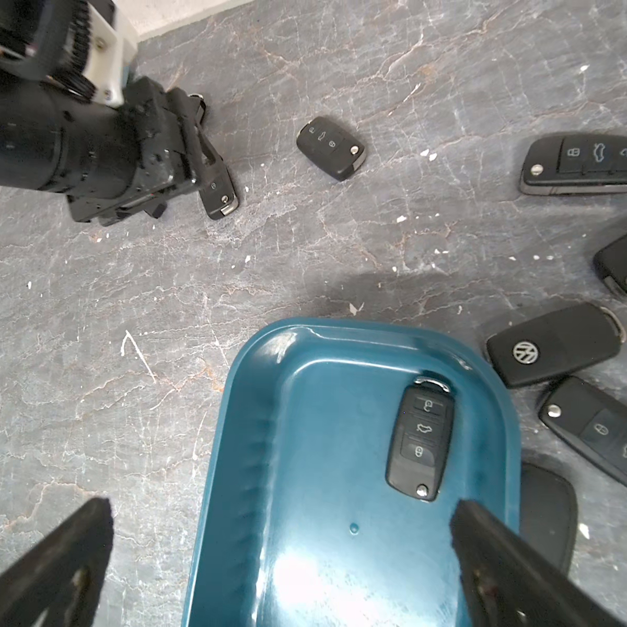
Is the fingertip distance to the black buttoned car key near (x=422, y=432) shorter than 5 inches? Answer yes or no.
no
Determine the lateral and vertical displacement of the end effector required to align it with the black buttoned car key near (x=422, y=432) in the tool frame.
3.3 inches right, 2.8 inches down
